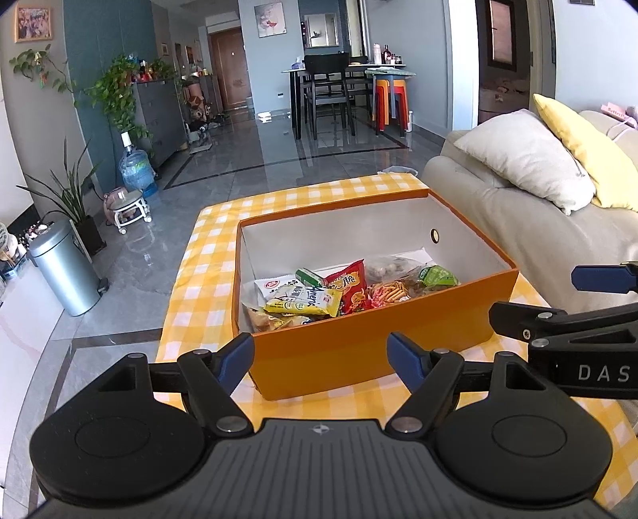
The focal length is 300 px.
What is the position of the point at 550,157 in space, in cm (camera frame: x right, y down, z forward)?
(61.3, -29.3, 58.1)

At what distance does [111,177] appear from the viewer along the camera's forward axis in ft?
6.52

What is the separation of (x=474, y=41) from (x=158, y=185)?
2.92m

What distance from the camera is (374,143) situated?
2.50 m

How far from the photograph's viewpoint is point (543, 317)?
9.9 cm

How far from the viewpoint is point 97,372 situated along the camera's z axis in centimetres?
79.1

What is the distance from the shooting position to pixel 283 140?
292.8 centimetres

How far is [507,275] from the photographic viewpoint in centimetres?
25.7

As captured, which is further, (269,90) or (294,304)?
(269,90)

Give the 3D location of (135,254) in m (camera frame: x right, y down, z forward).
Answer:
(-1.009, -0.069, 1.401)

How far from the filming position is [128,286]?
1177 millimetres

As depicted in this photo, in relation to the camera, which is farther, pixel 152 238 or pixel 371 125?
pixel 371 125

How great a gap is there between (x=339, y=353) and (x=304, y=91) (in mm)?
3454

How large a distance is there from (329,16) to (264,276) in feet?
17.04

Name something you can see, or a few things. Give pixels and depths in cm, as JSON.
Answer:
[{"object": "yellow packet", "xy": [303, 306], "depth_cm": 32.7}, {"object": "metal bin", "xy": [65, 268], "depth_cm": 92.8}, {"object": "green packet", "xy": [438, 276], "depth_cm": 36.7}, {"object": "beige sofa", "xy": [518, 216], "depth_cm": 60.0}, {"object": "yellow checked tablecloth", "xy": [215, 248], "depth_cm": 56.3}, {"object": "red packet", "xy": [354, 290], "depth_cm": 36.8}]

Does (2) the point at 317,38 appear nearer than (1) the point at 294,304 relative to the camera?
No

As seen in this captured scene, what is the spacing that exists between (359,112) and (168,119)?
2443 mm

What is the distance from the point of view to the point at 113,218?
1.66 m
